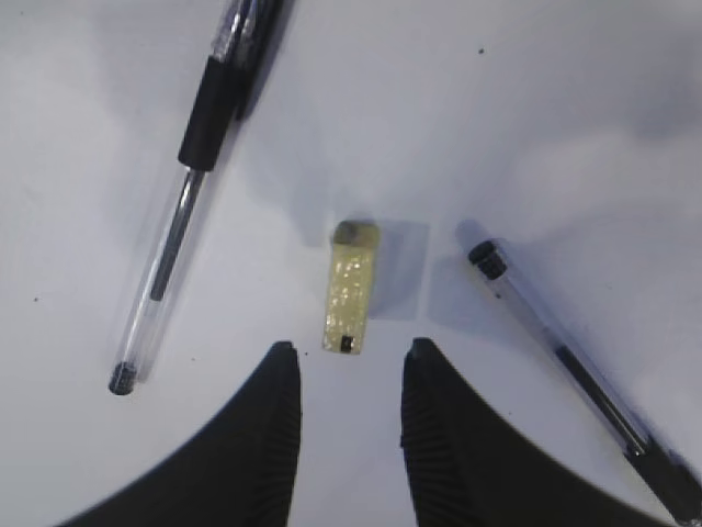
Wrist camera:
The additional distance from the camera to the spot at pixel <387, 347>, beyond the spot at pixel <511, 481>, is 104 mm.
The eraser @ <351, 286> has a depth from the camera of 144 mm.
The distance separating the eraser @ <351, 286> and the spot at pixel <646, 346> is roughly 92 mm.
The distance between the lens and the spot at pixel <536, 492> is 65 mm.
